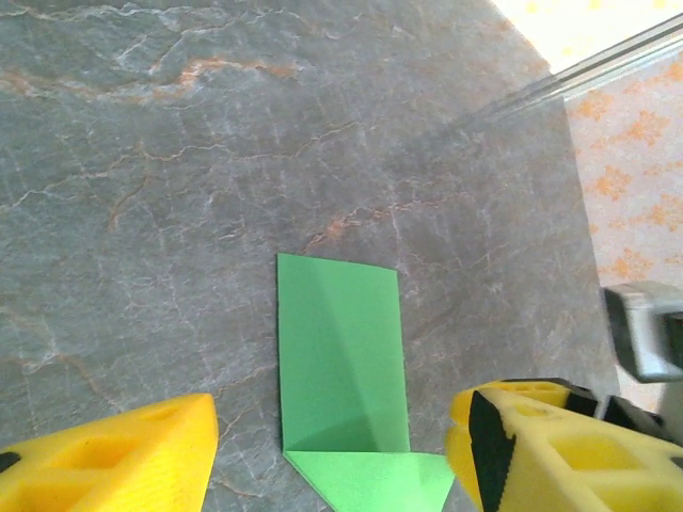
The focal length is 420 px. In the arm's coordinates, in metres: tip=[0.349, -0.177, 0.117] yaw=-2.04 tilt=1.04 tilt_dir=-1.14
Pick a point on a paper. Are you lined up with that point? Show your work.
Paper: at (339, 352)
Spot straight below the gripper: (151, 400)
Gap right in the picture: about 0.103 m
Gap up in the picture: about 0.022 m
Picture right, in the arm's axes = (cos(yaw), sin(yaw)) = (cos(-2.04), sin(-2.04)) = (-0.452, -0.892)
Picture up, in the arm's axes = (-sin(yaw), cos(yaw)) = (0.892, -0.452)
Move = gap right * picture right + gap up * picture up = 0.103 * (-0.452, -0.892) + 0.022 * (0.892, -0.452) = (-0.027, -0.102) m
Goal = tip + move = (0.349, -0.177) + (-0.027, -0.102) = (0.322, -0.279) m
Length of the move = sqrt((-0.027)^2 + (-0.102)^2) = 0.106 m
Lined up (within 0.02 m)? 0.106 >= 0.02, so no
